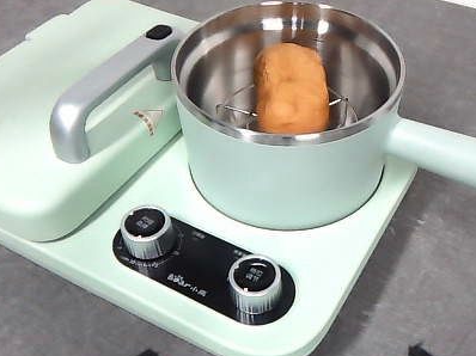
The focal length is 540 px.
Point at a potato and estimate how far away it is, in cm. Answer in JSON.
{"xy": [292, 86], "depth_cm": 35.5}
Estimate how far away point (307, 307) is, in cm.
34.4
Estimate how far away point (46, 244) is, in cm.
37.4
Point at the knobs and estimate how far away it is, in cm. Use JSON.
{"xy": [254, 286], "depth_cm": 33.2}
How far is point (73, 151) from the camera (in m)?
0.369
